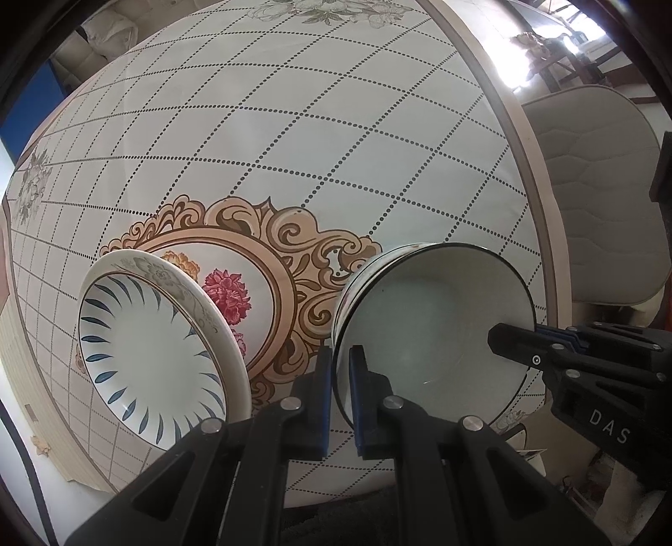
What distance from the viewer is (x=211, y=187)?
0.639ft

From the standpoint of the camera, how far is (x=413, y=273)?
151 millimetres

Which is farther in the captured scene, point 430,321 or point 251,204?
point 251,204

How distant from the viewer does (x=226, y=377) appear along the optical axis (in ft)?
0.546

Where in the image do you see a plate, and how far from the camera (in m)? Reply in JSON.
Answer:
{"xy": [156, 353], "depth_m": 0.187}

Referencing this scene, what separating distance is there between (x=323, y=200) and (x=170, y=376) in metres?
0.212

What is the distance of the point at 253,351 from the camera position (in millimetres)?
218

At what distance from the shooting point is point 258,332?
216 mm

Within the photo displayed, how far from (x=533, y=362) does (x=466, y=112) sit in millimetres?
246

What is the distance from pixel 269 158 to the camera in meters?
0.196

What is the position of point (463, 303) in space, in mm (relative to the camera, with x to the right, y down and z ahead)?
(77, 11, 145)

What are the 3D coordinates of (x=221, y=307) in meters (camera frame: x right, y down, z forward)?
(-0.103, 0.019, 0.210)

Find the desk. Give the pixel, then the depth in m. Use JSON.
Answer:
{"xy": [294, 139], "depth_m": 0.195}

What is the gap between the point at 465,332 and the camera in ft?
0.490

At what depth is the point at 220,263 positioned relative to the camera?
0.205 m

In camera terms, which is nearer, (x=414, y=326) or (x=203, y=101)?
(x=414, y=326)

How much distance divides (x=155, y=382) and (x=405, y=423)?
0.241 m
